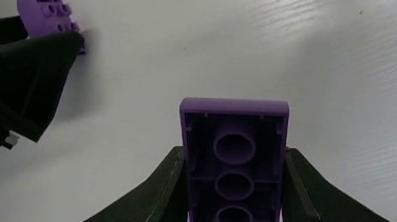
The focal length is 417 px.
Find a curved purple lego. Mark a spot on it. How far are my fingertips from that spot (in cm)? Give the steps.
Where the fingertips would meet: at (236, 154), depth ≈ 14.9 cm
Curved purple lego: at (47, 10), depth ≈ 31.1 cm
Forward = object depth - fingertip depth = 31.1 - 14.9 = 16.2 cm
Right of the fingertips ≈ -14.5 cm
Down from the fingertips ≈ -8.5 cm
Total distance = √(forward² + right² + down²) = √(16.2² + (-14.5)² + (-8.5)²) = 23.3 cm
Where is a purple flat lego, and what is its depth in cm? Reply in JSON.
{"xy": [234, 173], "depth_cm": 12.8}
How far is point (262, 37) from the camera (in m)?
0.31
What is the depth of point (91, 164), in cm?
36.7
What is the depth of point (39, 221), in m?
0.40
